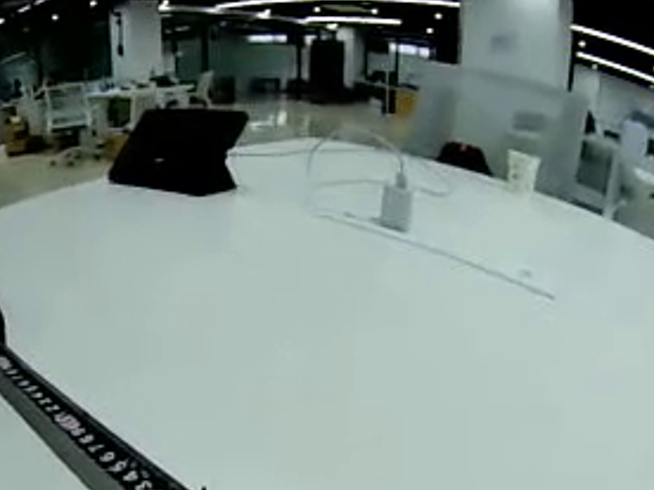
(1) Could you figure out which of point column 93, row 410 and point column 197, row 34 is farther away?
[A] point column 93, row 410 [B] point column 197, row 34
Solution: B
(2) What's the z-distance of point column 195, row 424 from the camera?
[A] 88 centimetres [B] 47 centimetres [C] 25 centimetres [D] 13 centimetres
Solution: C
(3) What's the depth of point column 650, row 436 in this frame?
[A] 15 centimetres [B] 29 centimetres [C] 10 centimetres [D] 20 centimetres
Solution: B
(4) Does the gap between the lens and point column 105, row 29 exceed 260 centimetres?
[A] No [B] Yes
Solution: B
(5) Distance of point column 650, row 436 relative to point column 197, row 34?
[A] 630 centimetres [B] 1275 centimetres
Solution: A
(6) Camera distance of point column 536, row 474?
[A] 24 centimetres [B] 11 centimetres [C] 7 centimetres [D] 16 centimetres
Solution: A
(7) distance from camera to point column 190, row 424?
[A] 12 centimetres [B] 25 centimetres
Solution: B
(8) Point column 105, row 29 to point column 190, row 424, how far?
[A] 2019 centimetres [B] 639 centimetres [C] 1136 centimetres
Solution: B
